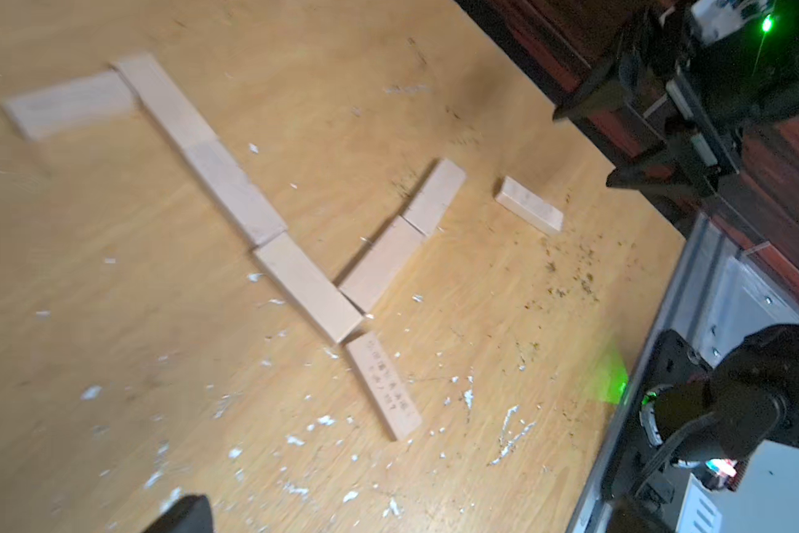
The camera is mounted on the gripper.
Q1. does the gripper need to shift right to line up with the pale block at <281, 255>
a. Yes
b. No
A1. b

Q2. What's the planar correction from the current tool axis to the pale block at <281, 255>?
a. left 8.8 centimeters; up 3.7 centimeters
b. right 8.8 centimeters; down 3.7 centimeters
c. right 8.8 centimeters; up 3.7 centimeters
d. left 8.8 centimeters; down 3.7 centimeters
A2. d

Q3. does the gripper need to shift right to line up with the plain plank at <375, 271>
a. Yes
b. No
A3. b

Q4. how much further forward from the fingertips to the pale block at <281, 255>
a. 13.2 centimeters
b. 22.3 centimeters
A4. b

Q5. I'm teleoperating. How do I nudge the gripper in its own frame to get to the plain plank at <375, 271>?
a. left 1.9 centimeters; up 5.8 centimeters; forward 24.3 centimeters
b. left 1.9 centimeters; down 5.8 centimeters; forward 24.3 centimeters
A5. b

